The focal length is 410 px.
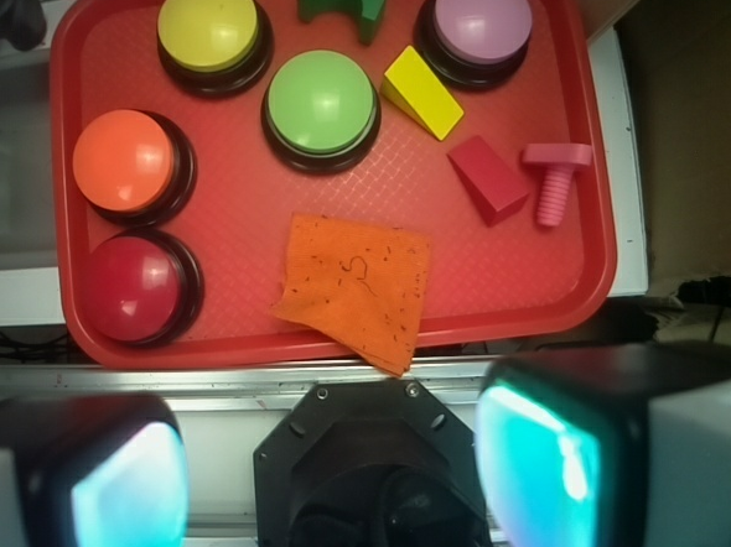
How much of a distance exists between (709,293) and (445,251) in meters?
0.20

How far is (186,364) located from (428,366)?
0.17 meters

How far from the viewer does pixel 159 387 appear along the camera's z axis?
11.07 inches

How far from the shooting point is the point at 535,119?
1.065ft

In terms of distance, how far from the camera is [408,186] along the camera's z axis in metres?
0.31

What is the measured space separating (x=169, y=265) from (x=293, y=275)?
8.3cm

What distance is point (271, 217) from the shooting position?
299 millimetres

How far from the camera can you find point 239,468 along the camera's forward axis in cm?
28.6

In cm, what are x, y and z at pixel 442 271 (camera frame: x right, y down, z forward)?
(5.8, -0.1, 31.2)

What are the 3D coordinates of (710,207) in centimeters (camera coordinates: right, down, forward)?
(24.3, -4.6, 28.1)

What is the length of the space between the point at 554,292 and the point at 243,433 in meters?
0.26

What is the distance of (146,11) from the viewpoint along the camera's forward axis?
11.60 inches

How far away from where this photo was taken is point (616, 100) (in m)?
0.34

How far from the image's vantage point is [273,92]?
0.915 feet

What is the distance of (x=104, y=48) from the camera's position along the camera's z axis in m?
0.29

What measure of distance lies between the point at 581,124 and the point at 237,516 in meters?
0.39

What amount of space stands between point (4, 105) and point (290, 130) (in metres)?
0.24

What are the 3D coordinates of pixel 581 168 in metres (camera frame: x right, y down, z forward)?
(0.152, -0.074, 0.291)
